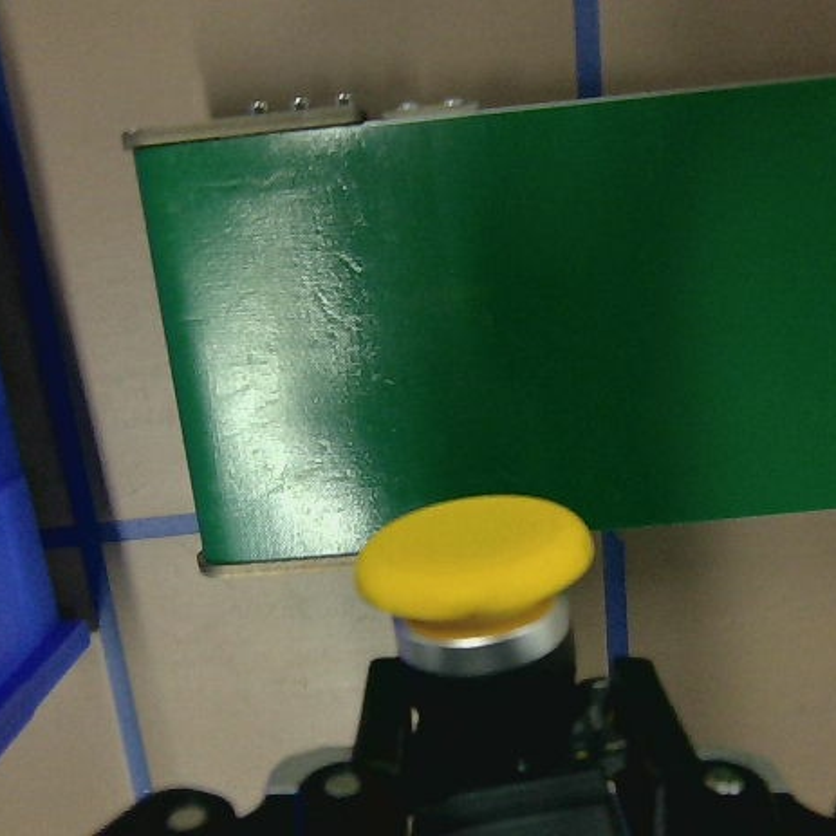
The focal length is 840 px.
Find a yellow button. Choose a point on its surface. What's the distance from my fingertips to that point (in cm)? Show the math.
Where the fingertips would meet: at (522, 706), depth: about 16.0 cm
Yellow button: at (466, 566), depth: about 14.8 cm
Forward = object depth - fingertip depth = 14.8 - 16.0 = -1.2 cm
Right of the fingertips: about -1.1 cm
Down from the fingertips: about -2.9 cm
Straight-line distance = sqrt(forward^2 + right^2 + down^2) = sqrt((-1.2)^2 + (-1.1)^2 + (-2.9)^2) = 3.3 cm
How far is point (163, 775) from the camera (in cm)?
41.3
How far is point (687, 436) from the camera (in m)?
0.30
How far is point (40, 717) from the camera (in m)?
0.41
